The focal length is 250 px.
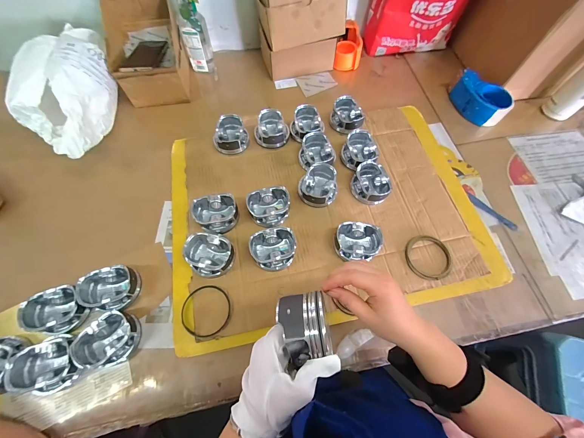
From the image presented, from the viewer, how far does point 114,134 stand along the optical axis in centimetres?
63.5

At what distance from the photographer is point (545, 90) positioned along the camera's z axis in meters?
0.649

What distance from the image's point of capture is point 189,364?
43.0cm

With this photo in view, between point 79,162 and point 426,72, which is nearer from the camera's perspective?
point 79,162

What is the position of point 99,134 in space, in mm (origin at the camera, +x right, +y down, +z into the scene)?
(-414, -181, 545)

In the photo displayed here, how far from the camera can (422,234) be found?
0.536 metres

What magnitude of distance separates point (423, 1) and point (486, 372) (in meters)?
0.793

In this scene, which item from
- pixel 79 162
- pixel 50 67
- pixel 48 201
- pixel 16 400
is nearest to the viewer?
pixel 16 400

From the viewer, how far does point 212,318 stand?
457mm

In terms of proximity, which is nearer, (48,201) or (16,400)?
(16,400)

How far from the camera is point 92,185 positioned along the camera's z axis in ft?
1.891

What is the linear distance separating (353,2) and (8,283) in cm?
106.1

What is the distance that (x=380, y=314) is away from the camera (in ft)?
0.903

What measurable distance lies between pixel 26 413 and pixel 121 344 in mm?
173

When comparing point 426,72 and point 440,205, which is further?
point 426,72

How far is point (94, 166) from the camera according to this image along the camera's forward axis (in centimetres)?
60.8

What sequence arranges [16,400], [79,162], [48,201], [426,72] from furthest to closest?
[426,72] > [79,162] > [48,201] > [16,400]

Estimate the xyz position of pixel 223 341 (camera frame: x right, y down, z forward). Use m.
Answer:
(-0.119, 0.214, 0.444)

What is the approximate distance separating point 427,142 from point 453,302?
390mm

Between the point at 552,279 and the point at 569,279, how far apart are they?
0.032m

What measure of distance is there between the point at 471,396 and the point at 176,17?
92.6cm

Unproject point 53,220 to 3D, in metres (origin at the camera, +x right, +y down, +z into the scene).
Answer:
(-0.506, 0.003, 0.536)

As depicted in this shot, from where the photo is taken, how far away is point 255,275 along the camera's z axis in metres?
0.494
